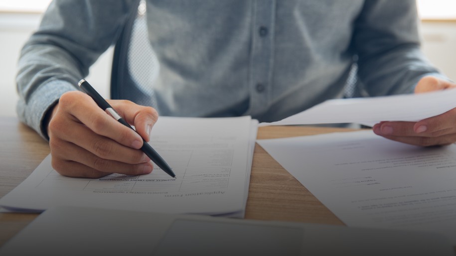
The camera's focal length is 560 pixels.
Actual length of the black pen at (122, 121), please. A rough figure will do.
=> Roughly 13 cm.
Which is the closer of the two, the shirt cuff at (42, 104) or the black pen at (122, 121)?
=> The black pen.
